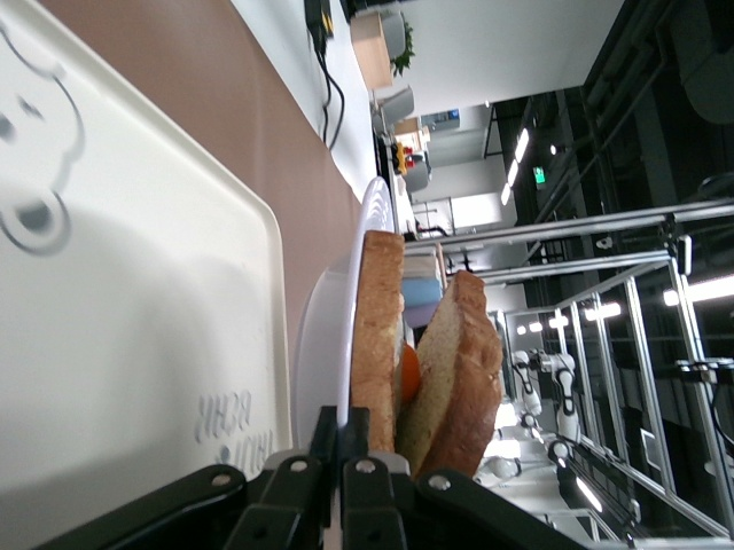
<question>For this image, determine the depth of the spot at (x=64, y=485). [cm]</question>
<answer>19.6 cm.</answer>
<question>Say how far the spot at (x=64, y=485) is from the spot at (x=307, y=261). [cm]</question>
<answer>42.0 cm.</answer>
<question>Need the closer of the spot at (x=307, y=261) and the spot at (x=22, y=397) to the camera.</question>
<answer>The spot at (x=22, y=397).</answer>
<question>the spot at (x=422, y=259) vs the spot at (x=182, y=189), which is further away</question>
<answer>The spot at (x=422, y=259).</answer>
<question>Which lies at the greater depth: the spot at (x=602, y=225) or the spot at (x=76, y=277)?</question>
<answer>The spot at (x=602, y=225).</answer>
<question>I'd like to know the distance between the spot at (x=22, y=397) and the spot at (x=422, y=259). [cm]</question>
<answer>110.8 cm.</answer>
